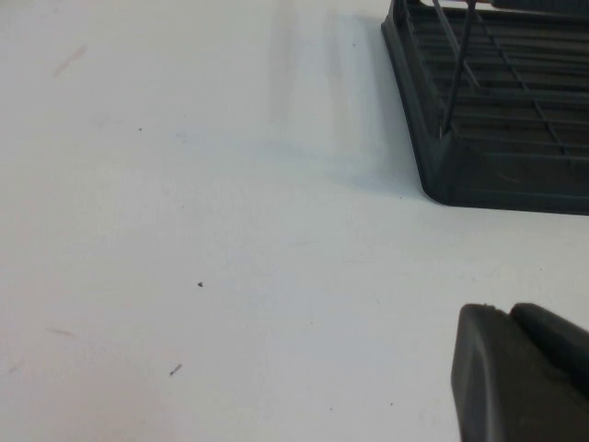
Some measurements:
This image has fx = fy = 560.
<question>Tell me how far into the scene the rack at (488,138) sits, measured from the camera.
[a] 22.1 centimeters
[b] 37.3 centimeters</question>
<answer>[b] 37.3 centimeters</answer>
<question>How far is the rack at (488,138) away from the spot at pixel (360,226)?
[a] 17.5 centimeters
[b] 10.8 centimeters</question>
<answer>[b] 10.8 centimeters</answer>
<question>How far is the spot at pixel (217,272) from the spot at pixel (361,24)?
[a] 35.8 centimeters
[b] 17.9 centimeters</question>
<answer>[a] 35.8 centimeters</answer>
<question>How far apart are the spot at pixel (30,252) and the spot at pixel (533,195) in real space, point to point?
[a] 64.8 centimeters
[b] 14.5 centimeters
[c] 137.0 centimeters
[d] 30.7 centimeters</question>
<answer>[d] 30.7 centimeters</answer>
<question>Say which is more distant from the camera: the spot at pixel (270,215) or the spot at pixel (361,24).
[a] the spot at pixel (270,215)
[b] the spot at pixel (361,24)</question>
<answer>[b] the spot at pixel (361,24)</answer>
